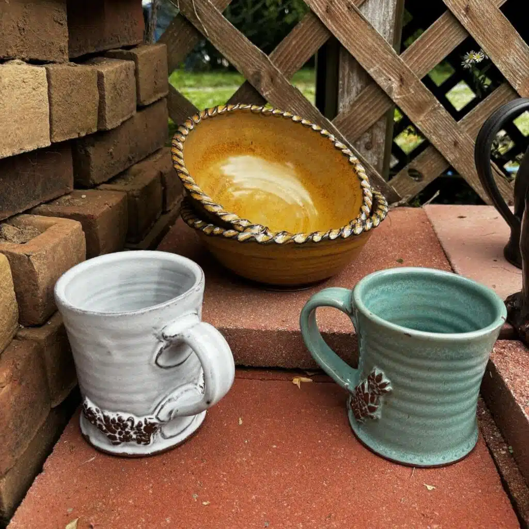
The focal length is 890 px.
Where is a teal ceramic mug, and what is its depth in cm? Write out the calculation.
Pixel: (413, 359)
Opposite edges: (400, 269), (426, 466)
Size in pixels = sqrt((426 - 400)^2 + (466 - 269)^2) = 199 px
True size: about 12.3 cm
Distance = focal length * true size / size in pixels = 890 * 12.3 / 199 = 55.0 cm
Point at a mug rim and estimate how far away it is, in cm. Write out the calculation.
Pixel: (424, 333)
Opposite edges: (351, 294), (506, 314)
Size in pixels = sqrt((506 - 351)^2 + (314 - 294)^2) = 156 px
True size: about 9.5 cm
Distance = focal length * true size / size in pixels = 890 * 9.5 / 156 = 54.2 cm
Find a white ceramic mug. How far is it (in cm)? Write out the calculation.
Pixel: (142, 349)
Opposite edges: (123, 252), (161, 451)
Size in pixels = sqrt((161 - 123)^2 + (451 - 252)^2) = 203 px
True size: about 12.4 cm
Distance = focal length * true size / size in pixels = 890 * 12.4 / 203 = 54.4 cm
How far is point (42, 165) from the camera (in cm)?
61.9
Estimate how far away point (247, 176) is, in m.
0.772
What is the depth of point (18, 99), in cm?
55.9
